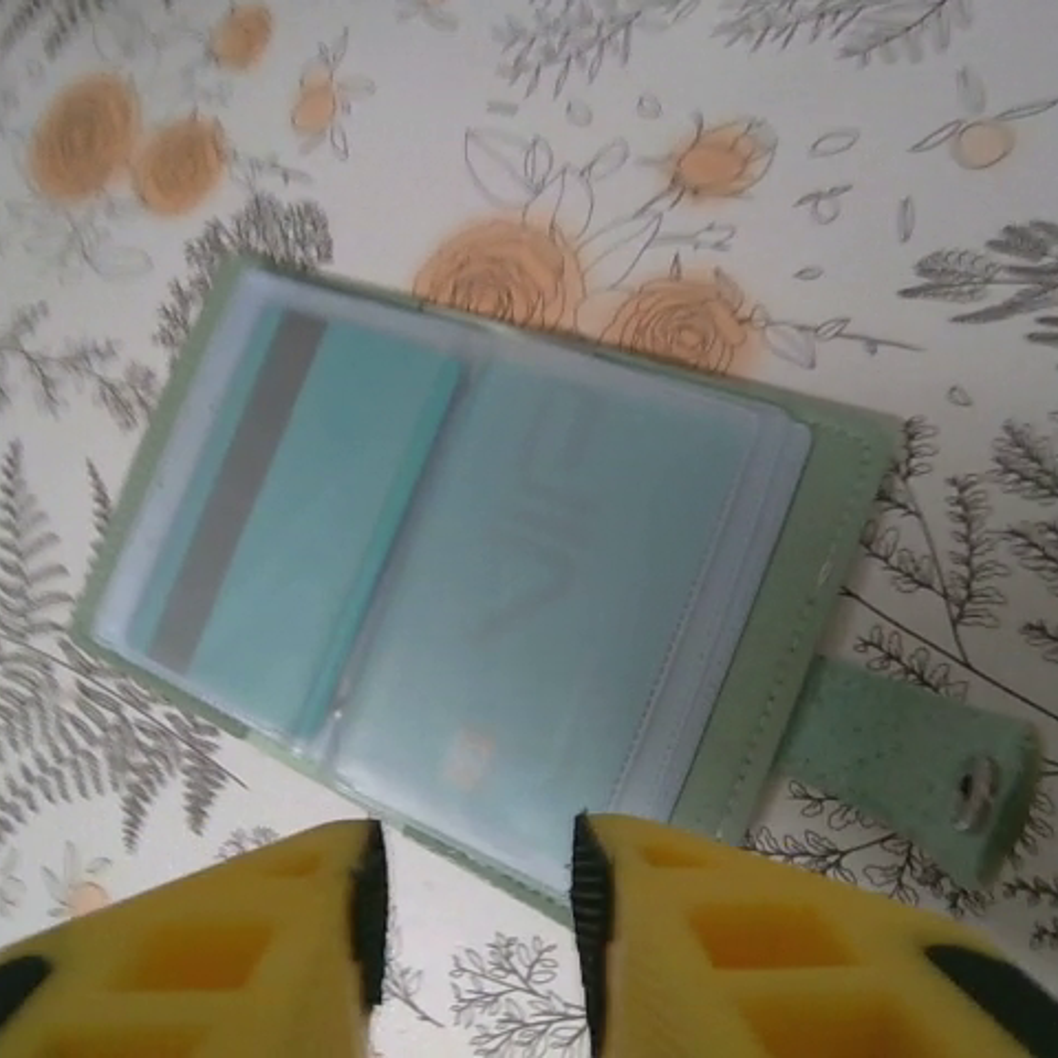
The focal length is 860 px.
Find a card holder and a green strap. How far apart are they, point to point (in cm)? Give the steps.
Card holder: at (512, 578), depth ≈ 16.7 cm
Green strap: at (909, 783), depth ≈ 13.9 cm
Difference across the image ≈ 7.1 cm
Depth difference = 16.7 - 13.9 = 2.8 cm
Total distance = √(difference across the image² + depth difference²) = √(7.1² + 2.8²) = 7.6 cm
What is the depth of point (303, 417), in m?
0.191
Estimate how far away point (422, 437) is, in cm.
18.0
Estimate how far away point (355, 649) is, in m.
0.176
